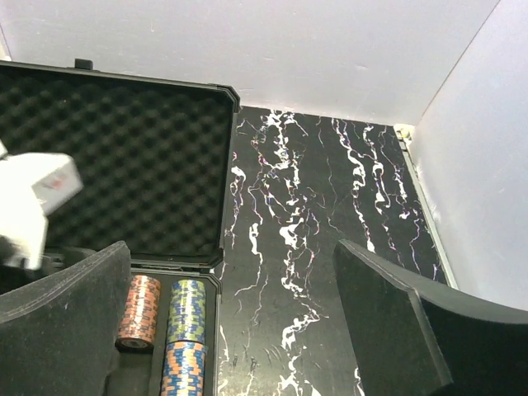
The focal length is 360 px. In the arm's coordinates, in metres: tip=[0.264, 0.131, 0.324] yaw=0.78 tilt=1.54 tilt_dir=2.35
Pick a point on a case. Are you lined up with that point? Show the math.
Case: pixel (143, 128)
Spot straight below the gripper: (204, 381)
Offset right in the picture: about -0.085 m
Offset up in the picture: about 0.240 m
Picture right, in the arm's axes = (cos(yaw), sin(yaw)) = (cos(0.78), sin(0.78)) = (0.711, 0.703)
Picture up, in the arm's axes = (-sin(yaw), cos(yaw)) = (-0.703, 0.711)
Move = offset right * picture right + offset up * picture up = -0.085 * (0.711, 0.703) + 0.240 * (-0.703, 0.711) = (-0.229, 0.111) m
New position = tip + move = (0.264, 0.131) + (-0.229, 0.111) = (0.035, 0.242) m
Length of the move = sqrt((-0.229)^2 + 0.111^2) = 0.254 m
Lined up (within 0.02 m)? 0.254 >= 0.02, so no
